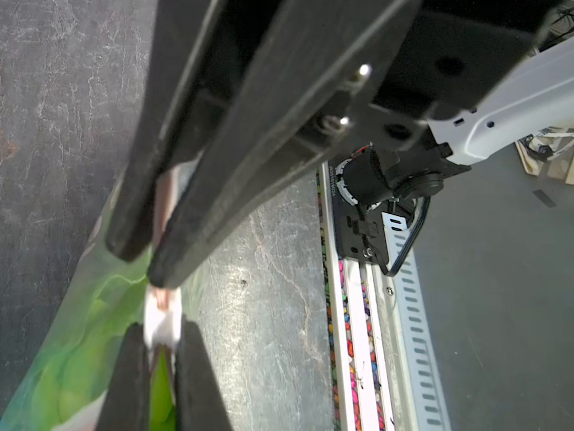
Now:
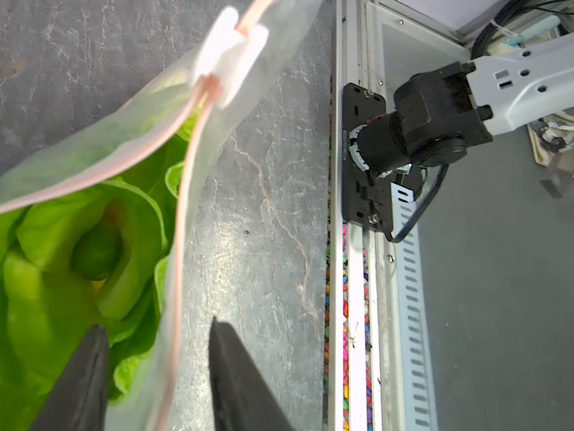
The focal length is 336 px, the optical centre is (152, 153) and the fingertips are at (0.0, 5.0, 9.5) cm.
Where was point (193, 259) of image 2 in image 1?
[194, 317]
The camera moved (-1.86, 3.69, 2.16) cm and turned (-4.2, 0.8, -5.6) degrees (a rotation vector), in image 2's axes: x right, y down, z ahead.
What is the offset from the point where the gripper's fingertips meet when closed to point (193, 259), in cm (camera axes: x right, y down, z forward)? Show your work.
Same point in image 1: (194, 317)
Lens distortion: small, but non-square pixels can throw off triangulation
Depth by eye ≈ 35.2 cm
Right of the camera ≈ 4.3 cm
Down from the camera ≈ 10.4 cm
Offset = (right, down, depth) − fingertips = (4.3, 10.4, 35.2) − (0.0, 5.0, 9.5) = (4.3, 5.4, 25.7) cm
Between the fingers? no
